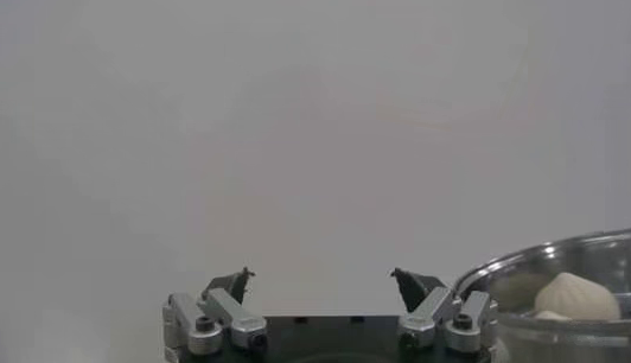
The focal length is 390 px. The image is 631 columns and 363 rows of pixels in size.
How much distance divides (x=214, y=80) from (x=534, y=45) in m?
0.57

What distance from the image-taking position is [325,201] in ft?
2.28

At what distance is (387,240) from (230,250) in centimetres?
27.8

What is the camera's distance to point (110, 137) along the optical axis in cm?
69.7

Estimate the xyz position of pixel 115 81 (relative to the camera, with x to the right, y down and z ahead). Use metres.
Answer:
(-0.364, -0.182, 0.701)

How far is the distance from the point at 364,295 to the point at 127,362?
446 millimetres

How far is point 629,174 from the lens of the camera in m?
0.70

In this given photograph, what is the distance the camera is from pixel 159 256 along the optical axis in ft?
2.27

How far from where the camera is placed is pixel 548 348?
0.28 m

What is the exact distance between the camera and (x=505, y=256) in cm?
49.3

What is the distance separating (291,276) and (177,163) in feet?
0.95

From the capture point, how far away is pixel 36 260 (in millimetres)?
691

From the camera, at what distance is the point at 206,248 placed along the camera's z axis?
0.69m

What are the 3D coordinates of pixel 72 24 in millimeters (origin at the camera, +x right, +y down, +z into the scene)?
(-445, -288, 703)

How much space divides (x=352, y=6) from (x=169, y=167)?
438 mm

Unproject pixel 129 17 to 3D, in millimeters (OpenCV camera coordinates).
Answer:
(-339, -299, 705)

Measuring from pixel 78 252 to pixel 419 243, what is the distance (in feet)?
2.02

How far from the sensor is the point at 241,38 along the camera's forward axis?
2.311ft
